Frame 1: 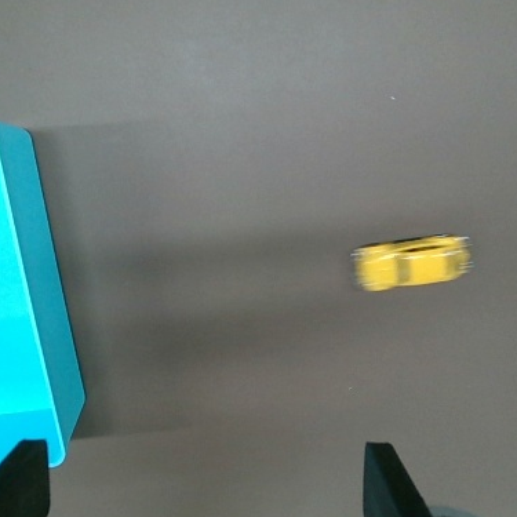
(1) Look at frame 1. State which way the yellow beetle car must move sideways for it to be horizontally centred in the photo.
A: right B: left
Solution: B
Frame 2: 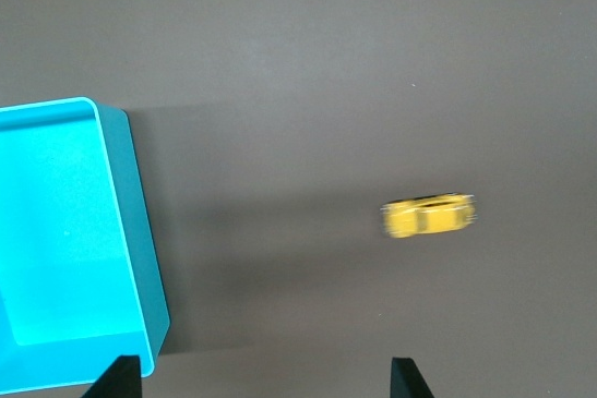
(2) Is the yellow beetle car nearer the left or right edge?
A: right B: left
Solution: A
